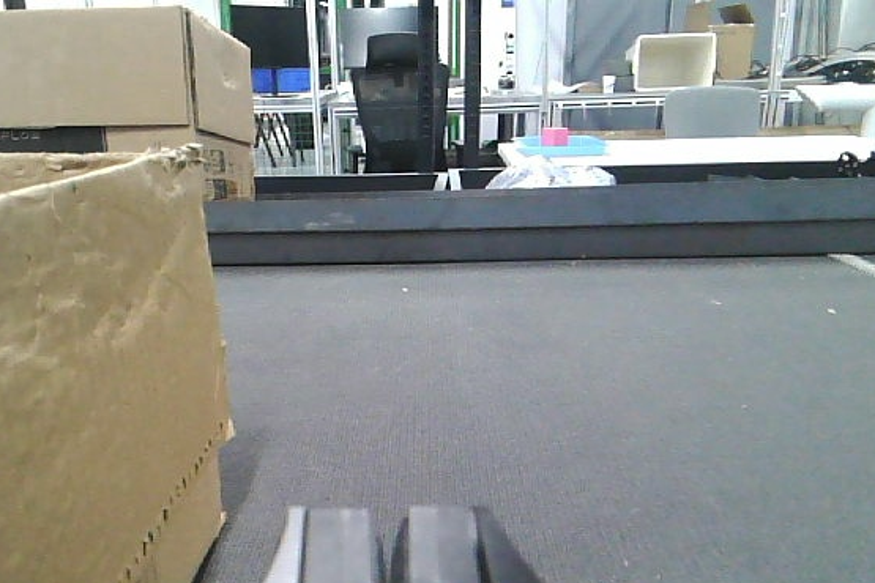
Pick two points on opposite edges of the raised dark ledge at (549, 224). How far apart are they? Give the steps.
Real size ≈ 8.4 cm
Edge pixels: (549, 190), (550, 259)
Size in pixels = √((550 - 549)² + (259 - 190)²) = 69 px
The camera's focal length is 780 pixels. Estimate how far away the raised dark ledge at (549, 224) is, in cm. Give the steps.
Distance = focal length × real size / size in pixels = 780 × 8.4 / 69 = 95.0 cm
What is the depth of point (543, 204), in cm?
95.5
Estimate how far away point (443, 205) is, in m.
0.96
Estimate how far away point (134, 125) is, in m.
0.90
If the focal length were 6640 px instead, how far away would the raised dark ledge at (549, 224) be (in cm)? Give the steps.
Distance = focal length × real size / size in pixels = 6640 × 8.4 / 69 = 808.3 cm
